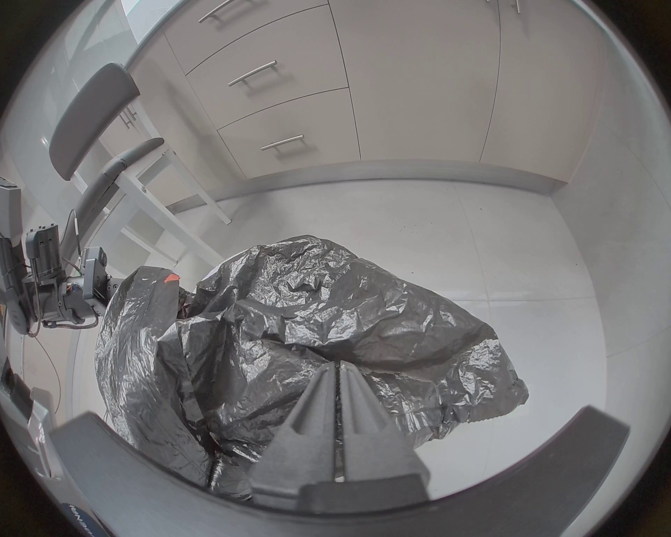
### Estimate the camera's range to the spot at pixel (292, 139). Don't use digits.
Eighteen inches

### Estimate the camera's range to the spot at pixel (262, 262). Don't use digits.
Seven inches

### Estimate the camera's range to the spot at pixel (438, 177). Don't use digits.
Twenty-two inches

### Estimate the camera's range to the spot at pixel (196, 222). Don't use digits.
Thirty-one inches

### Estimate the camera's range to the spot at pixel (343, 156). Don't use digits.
Twenty inches

